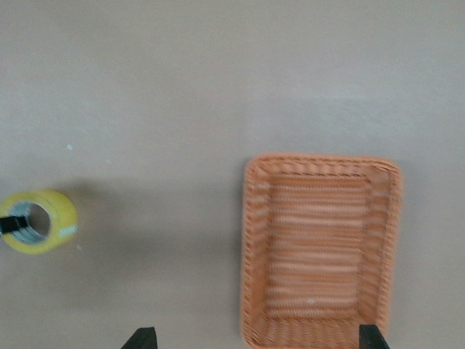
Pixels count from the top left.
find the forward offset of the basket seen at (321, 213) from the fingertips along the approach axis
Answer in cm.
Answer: 43.2 cm
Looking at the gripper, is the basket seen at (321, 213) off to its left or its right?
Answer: Right
